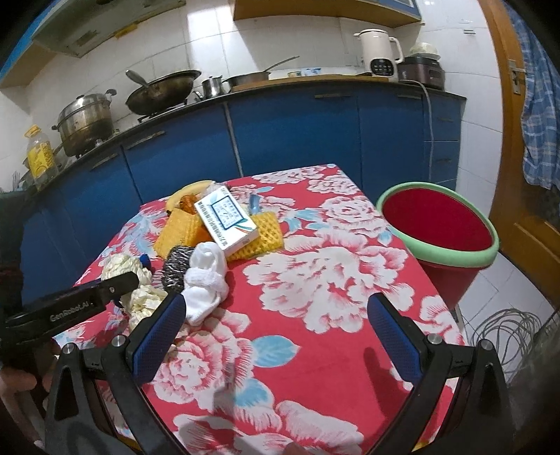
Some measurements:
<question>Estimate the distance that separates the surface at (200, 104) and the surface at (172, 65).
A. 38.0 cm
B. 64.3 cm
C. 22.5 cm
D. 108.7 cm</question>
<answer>B. 64.3 cm</answer>
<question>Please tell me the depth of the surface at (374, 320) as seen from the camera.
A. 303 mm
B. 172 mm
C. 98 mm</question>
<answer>C. 98 mm</answer>
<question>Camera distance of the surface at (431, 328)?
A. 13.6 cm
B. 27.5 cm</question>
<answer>A. 13.6 cm</answer>
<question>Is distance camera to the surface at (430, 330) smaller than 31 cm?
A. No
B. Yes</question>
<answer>B. Yes</answer>
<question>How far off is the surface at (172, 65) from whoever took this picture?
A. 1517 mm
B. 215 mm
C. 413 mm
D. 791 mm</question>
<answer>D. 791 mm</answer>
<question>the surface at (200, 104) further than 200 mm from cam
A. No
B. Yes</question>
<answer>B. Yes</answer>
